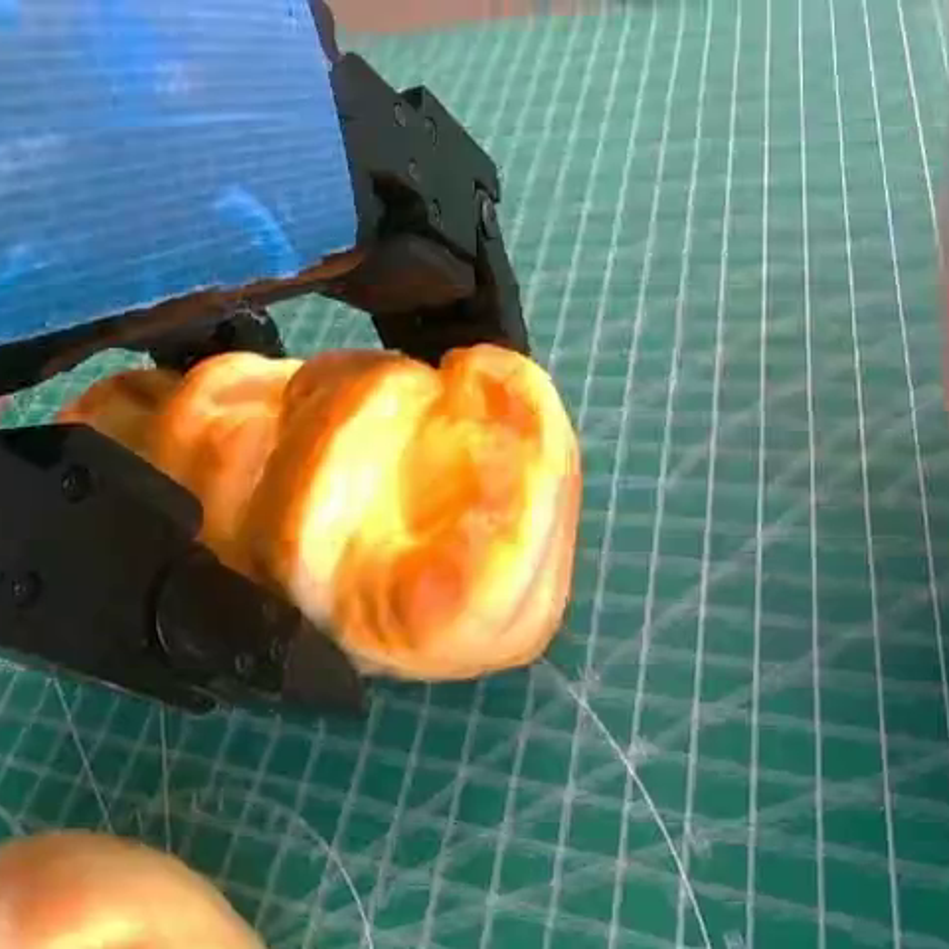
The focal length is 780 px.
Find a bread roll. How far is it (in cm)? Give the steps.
Position in the image: (388, 489)
Edge pixels: (350, 352), (363, 670)
Apparent size = sqrt((363 - 350)^2 + (670 - 352)^2) = 318 px
Real size: about 5.1 cm
Depth = focal length * real size / apparent size = 780 * 5.1 / 318 = 12.5 cm
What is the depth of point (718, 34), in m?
0.28
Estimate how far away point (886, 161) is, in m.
0.22
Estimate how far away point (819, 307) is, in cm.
19.0
